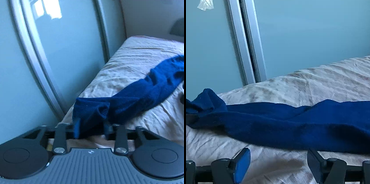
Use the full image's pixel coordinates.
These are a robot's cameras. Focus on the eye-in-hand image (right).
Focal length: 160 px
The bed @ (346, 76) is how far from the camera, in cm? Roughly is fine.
It's roughly 32 cm from the lens.
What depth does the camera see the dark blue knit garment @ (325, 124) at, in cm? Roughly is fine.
Somewhere near 18 cm.
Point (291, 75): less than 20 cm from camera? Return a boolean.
False
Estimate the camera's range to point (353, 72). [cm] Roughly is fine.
33 cm.
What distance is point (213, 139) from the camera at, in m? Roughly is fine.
Around 0.20 m.
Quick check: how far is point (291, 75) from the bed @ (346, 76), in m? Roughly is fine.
Looks like 0.12 m.
